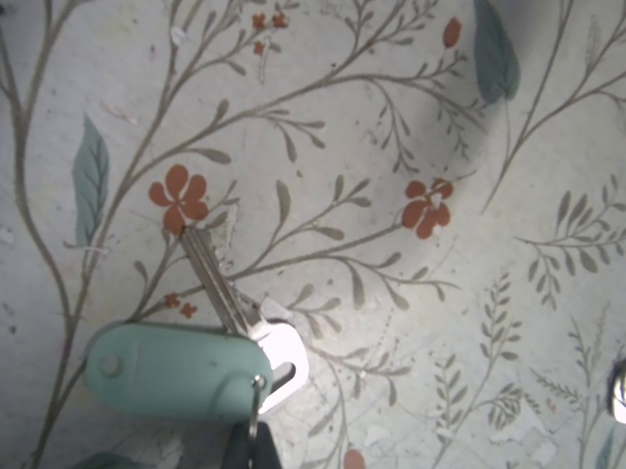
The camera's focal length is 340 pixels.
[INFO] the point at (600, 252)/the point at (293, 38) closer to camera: The point at (293, 38)
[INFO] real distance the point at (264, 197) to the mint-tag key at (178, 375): 5.1 centimetres
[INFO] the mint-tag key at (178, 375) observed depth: 8.3 centimetres
